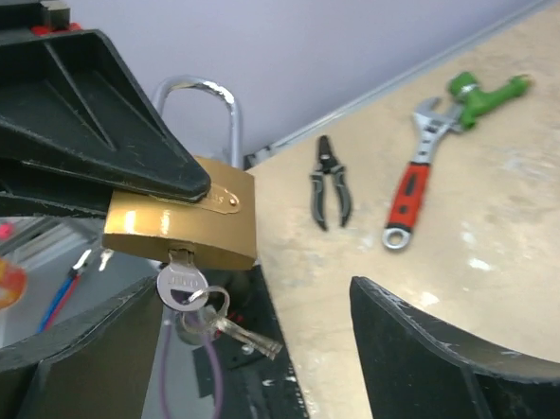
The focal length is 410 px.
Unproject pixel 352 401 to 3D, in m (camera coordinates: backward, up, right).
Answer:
(-0.452, -0.213, 0.080)

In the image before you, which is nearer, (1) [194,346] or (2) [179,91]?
(1) [194,346]

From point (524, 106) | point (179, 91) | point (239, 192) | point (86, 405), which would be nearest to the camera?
point (86, 405)

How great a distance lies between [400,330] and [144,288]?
2.94 inches

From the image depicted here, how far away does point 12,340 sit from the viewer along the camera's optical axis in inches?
27.69

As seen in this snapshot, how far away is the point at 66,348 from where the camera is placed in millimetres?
76

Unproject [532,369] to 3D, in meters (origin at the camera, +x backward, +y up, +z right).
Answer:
(-0.070, -0.027, 0.043)

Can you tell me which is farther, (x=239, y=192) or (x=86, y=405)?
(x=239, y=192)

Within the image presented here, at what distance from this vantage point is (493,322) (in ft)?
1.450

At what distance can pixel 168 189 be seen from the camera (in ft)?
0.490

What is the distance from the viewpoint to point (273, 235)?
618mm

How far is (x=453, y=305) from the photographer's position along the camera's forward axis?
46.8 cm

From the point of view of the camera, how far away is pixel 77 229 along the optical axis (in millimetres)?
752

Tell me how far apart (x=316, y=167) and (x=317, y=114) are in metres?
0.157

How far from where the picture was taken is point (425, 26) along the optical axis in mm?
693

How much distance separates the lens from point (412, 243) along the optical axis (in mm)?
526

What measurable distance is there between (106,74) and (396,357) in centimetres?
15.2

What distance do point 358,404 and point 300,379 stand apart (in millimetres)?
73

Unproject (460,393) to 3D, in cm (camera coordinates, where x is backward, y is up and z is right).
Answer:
(-7.0, -3.1, 3.1)

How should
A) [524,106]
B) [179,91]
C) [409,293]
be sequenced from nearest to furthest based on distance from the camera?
[409,293], [524,106], [179,91]

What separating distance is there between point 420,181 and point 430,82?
20.0 centimetres

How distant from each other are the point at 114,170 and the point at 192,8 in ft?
1.665
